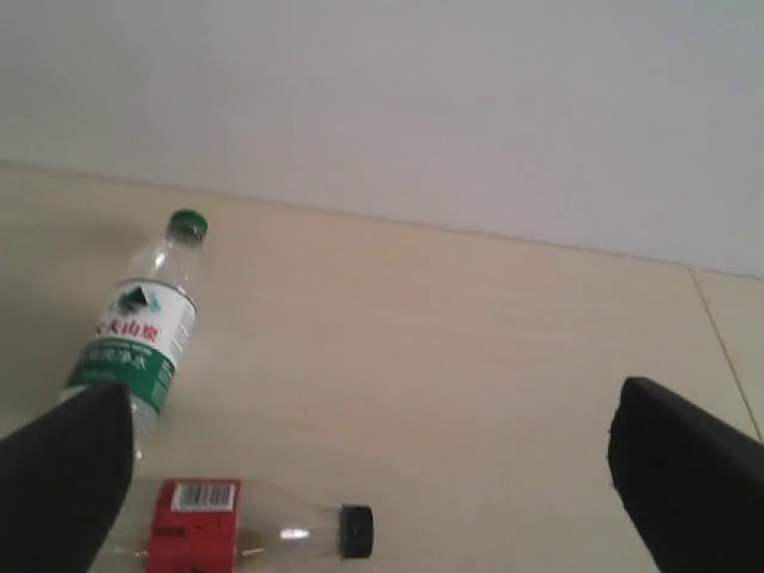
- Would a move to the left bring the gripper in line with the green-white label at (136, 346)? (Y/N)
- Y
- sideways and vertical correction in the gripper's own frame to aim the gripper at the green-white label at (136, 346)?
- 0.162 m to the left, then 0.122 m down
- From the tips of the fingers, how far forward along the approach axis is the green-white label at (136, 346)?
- 0.257 m
